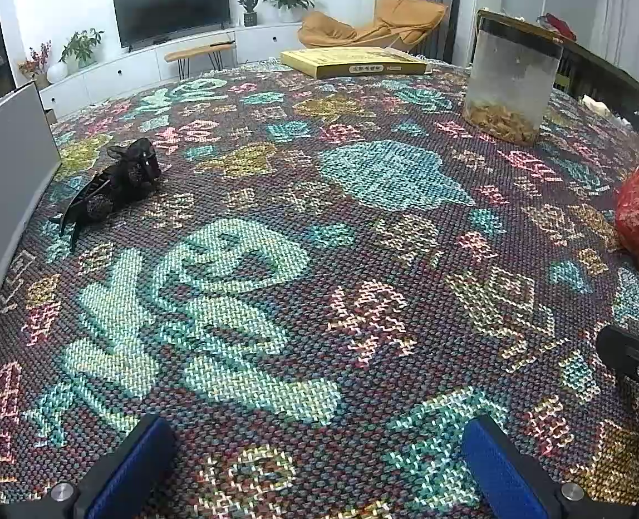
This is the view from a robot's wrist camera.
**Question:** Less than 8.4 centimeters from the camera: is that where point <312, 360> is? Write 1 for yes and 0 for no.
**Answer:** 0

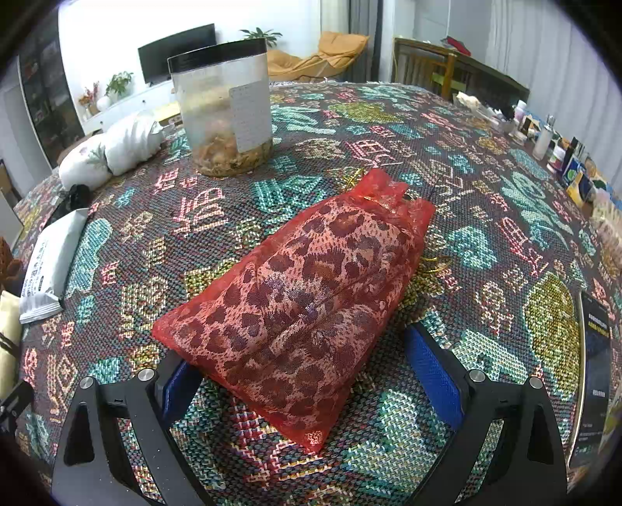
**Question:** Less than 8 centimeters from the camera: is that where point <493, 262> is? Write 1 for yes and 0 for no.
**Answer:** 0

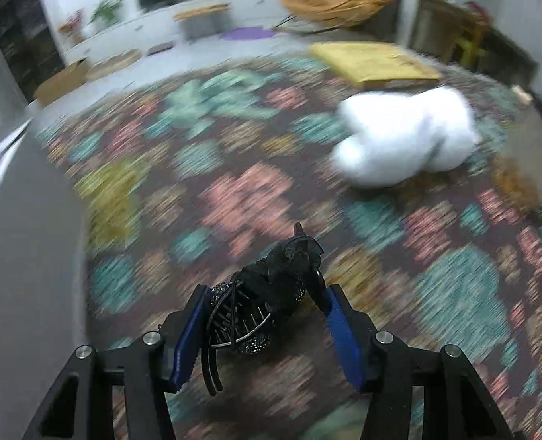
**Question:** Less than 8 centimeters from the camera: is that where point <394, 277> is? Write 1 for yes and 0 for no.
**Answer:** 0

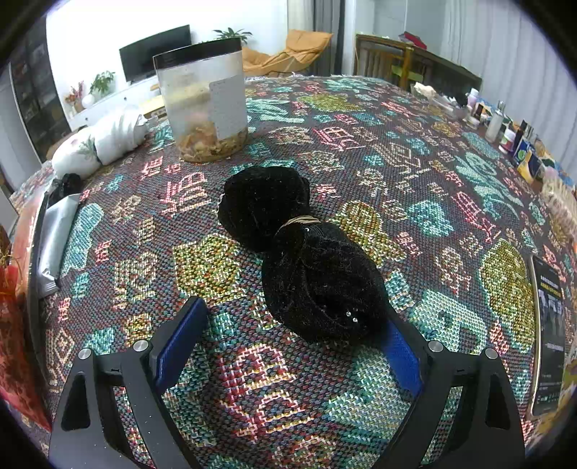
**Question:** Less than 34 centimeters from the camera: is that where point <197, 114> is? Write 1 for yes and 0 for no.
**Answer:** 1

